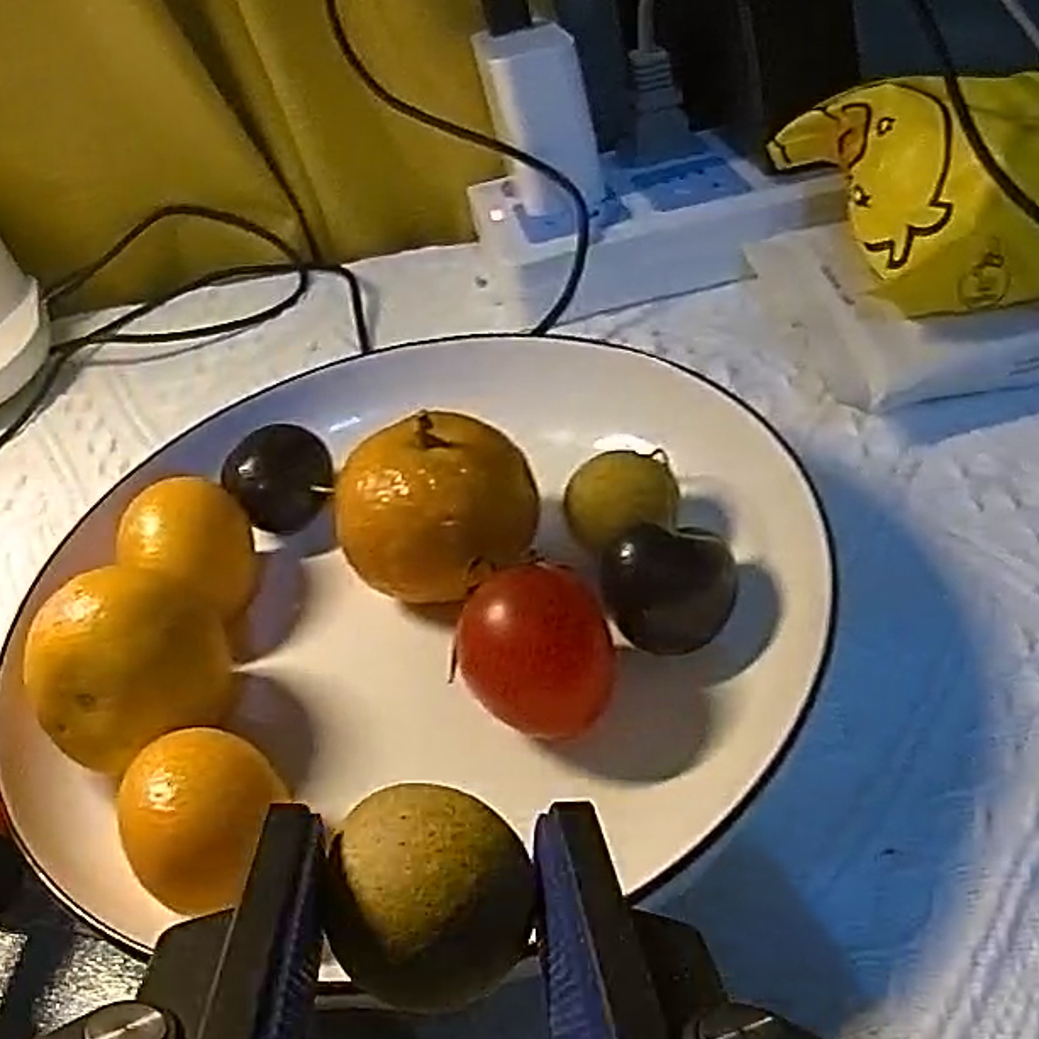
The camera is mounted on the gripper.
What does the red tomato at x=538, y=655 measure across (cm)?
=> Close to 3.2 cm.
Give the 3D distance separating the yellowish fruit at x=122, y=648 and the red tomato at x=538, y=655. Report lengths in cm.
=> The distance is about 7.8 cm.
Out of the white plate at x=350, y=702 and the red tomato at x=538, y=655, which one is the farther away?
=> The white plate, it's more distant.
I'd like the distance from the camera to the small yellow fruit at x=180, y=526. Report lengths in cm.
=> Estimated at 23.2 cm.
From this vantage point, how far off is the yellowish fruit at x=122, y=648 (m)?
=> About 0.194 m.
